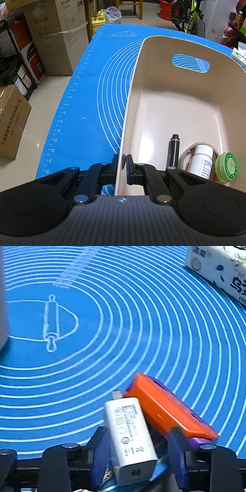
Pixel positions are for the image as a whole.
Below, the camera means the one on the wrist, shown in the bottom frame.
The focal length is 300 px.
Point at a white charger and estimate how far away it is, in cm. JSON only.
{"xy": [130, 439], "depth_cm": 17.2}
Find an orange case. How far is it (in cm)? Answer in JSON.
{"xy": [165, 404], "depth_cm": 19.5}
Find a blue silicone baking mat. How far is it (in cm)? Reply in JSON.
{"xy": [185, 333], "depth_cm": 29.6}
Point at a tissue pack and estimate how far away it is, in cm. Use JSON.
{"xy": [241, 273], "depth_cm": 32.2}
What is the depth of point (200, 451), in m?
0.097
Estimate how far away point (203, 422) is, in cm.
19.5
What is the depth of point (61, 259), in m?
0.371
